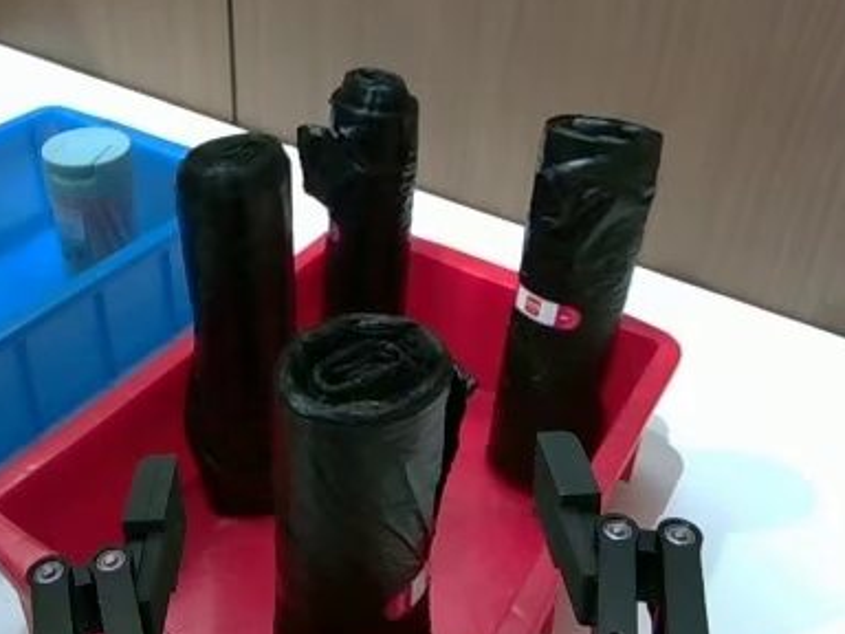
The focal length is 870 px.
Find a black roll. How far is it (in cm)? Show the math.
Location: (375, 390)
Endpoints: (276, 486), (441, 489)
Apparent size = sqrt((441 - 276)^2 + (489 - 486)^2) = 165 px
Physical size: about 4.2 cm
Depth = focal length * physical size / apparent size = 870 * 4.2 / 165 = 22.1 cm
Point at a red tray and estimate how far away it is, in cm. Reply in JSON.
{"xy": [51, 500], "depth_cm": 30.9}
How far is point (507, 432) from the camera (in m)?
0.38
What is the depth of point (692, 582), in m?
0.13
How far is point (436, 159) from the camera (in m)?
0.61
